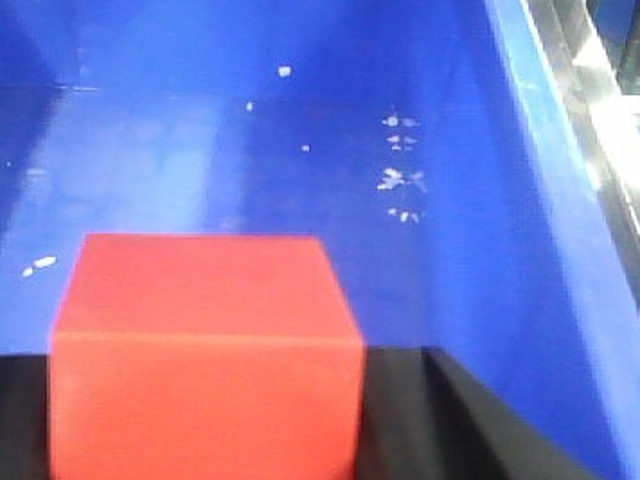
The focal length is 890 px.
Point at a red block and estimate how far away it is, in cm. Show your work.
Pixel: (209, 426)
Edge pixels: (48, 416), (357, 421)
Size in the image = sqrt((357 - 48)^2 + (421 - 416)^2) = 309 px
Real size ≈ 3.5 cm
Distance from the camera = focal length * real size / size in the image = 890 * 3.5 / 309 = 10.1 cm
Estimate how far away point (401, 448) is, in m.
0.094
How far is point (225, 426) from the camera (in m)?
0.102
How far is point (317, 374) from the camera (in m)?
0.100
